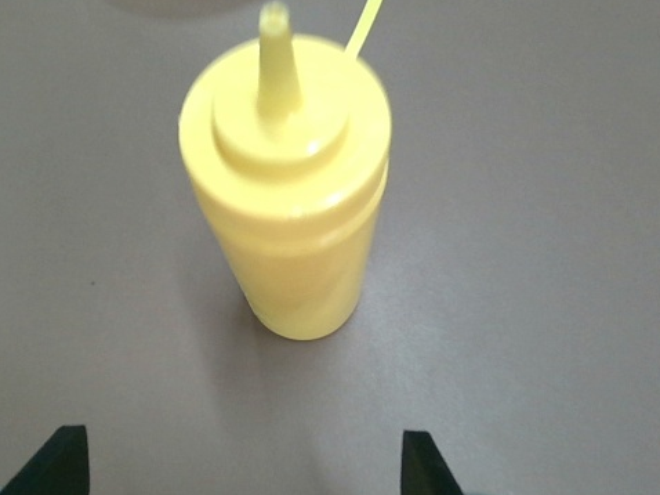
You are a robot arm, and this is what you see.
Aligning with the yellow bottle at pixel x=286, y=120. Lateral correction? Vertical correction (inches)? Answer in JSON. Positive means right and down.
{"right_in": 0.4, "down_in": -3.7}
